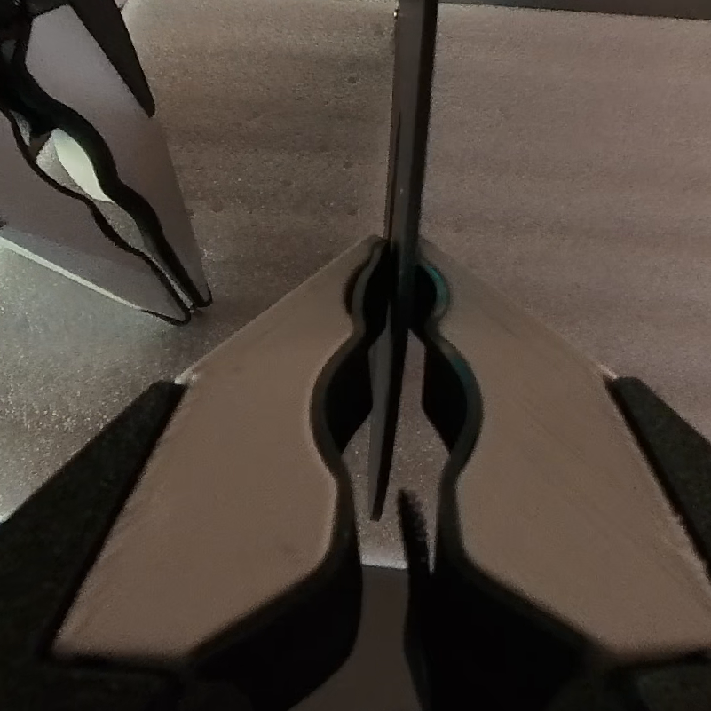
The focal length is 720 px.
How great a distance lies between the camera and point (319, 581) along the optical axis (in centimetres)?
7.1

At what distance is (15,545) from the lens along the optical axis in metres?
0.08

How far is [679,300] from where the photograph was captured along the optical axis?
249 millimetres

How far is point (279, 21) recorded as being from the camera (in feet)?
1.15

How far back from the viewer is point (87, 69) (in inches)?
8.75

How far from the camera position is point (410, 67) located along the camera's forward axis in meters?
0.12

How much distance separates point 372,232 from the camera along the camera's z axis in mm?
273

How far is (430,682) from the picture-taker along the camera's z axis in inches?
7.64
